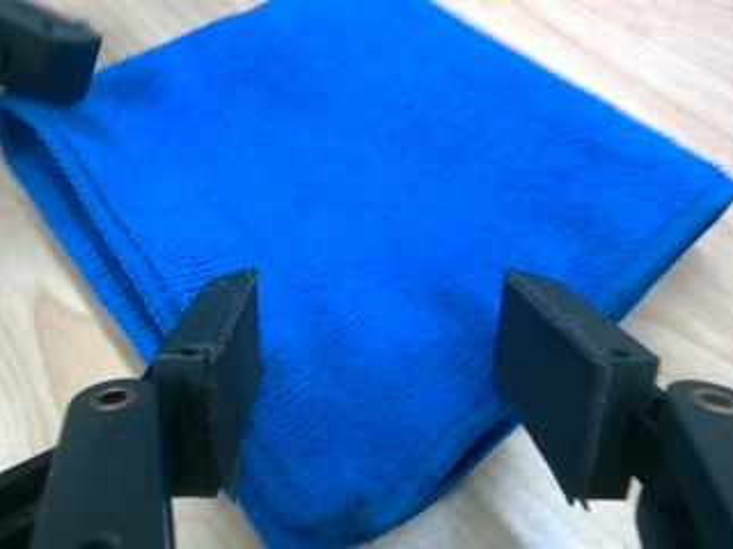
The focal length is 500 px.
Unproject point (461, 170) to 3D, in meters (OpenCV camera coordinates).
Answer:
(0.026, -0.029, 0.141)

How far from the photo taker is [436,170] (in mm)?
143

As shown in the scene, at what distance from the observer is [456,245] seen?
0.430ft

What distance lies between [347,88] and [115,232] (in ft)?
0.28

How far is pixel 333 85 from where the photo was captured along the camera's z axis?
0.518ft

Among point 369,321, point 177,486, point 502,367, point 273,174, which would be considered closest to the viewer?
point 177,486

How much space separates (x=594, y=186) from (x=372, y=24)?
92 mm

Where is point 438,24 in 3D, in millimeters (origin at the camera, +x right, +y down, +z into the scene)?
(24, -84, 167)

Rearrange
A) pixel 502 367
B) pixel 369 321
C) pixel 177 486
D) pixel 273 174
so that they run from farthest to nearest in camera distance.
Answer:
pixel 273 174, pixel 369 321, pixel 502 367, pixel 177 486

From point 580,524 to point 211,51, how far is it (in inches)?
6.57

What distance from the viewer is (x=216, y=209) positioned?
0.14m

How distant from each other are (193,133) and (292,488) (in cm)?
10.9

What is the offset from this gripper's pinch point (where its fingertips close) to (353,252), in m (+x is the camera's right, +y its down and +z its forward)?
(-0.005, -0.012, 0.020)

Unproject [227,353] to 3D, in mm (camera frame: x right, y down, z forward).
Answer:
(-20, 12, 71)

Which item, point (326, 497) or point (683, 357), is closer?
point (326, 497)

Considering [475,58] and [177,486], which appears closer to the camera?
[177,486]

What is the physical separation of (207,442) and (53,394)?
0.267ft

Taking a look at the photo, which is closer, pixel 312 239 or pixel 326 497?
pixel 326 497

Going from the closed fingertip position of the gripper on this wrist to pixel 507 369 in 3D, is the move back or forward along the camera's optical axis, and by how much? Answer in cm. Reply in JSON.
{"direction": "back", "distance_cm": 2.0}

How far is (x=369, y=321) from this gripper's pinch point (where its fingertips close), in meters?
0.01

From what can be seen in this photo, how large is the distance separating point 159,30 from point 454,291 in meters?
0.17

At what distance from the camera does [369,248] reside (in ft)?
0.44

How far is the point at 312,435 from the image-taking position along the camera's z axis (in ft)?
0.34

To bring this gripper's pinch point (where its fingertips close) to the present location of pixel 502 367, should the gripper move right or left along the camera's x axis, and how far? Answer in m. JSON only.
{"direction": "right", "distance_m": 0.023}

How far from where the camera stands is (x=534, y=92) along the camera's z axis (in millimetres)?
147

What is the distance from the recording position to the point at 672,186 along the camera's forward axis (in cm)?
12.5

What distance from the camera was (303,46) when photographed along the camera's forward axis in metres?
0.16
